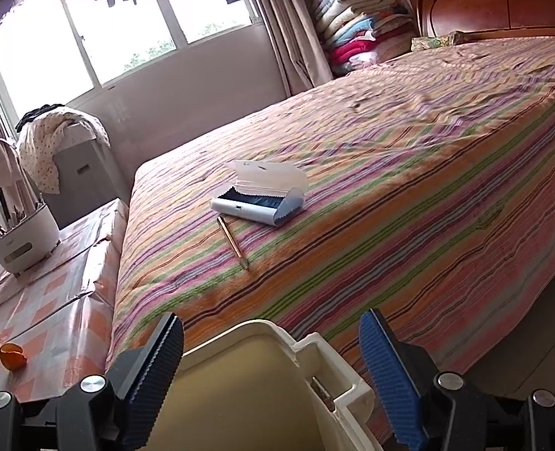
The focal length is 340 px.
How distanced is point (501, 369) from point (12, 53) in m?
3.455

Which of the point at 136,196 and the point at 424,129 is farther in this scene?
the point at 136,196

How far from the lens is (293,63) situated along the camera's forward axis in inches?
104.02

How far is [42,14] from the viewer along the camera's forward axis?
193.6 cm

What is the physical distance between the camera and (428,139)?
471 millimetres

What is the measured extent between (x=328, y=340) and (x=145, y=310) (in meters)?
0.199

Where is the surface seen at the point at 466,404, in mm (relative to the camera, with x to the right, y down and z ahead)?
(44, 42, 64)

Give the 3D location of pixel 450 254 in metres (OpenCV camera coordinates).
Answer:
(0.224, 0.037, 0.405)

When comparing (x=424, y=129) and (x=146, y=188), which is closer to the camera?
(x=424, y=129)

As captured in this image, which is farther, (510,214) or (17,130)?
(17,130)

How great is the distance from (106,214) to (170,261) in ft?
1.909

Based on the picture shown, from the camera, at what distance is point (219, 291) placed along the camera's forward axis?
338 mm

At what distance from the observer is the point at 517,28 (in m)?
1.279

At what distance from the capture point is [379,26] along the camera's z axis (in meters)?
2.070

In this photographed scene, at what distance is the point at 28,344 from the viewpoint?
1.247 ft

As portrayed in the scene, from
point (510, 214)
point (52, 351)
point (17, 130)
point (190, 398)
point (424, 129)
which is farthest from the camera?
point (17, 130)

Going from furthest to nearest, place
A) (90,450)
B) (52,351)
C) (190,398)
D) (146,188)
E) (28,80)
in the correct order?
(28,80)
(146,188)
(52,351)
(190,398)
(90,450)

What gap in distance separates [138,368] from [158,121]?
2.810m

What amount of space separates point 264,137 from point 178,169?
11.34 inches

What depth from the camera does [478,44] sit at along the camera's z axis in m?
1.366

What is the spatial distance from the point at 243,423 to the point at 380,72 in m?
1.486

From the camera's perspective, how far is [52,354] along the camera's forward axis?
0.335 meters

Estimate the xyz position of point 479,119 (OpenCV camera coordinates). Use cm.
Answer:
(33.8, -17.7, 48.2)
